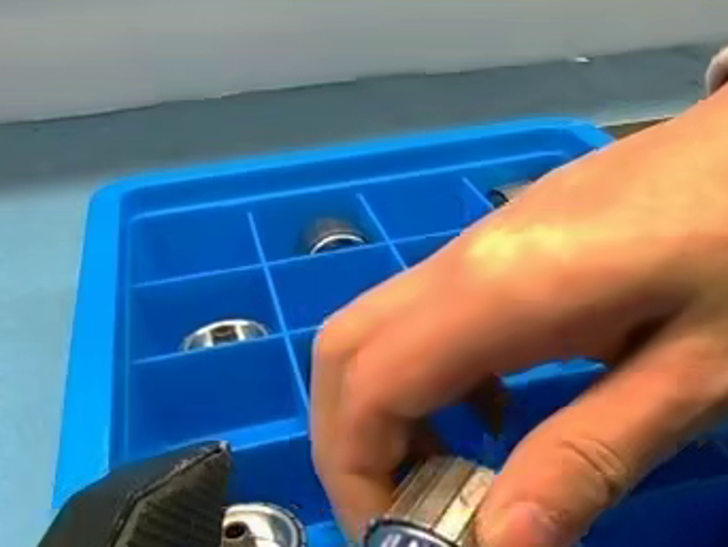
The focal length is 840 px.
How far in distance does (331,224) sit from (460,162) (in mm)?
77

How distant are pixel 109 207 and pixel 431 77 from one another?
0.373 metres

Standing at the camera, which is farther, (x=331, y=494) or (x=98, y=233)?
(x=98, y=233)

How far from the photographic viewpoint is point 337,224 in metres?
0.354

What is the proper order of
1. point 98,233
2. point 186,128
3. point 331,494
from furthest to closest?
point 186,128
point 98,233
point 331,494

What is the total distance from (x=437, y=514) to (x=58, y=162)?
44.5 centimetres

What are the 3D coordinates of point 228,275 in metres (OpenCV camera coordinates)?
(-0.050, 0.001, 0.318)

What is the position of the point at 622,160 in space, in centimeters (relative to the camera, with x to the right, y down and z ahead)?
(5.4, -2.3, 17.1)

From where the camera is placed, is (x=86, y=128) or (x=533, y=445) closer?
(x=533, y=445)

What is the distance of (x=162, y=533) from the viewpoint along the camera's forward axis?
0.083 m

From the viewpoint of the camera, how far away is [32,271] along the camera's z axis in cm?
42.3

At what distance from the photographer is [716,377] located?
0.511 ft

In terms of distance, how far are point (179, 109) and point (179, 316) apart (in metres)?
0.335

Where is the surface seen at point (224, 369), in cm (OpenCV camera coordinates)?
(-4.5, 3.2, 27.8)

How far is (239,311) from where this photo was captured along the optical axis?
32.3 cm

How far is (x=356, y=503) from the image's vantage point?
0.182 m

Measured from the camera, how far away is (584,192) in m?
0.167

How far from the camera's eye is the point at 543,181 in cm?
17.9

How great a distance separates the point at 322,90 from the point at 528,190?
0.485m

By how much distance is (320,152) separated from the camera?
0.383m

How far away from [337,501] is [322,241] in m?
0.172

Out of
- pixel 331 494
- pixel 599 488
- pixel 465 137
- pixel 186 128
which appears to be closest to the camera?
pixel 599 488

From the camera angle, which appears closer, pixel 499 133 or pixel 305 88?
pixel 499 133
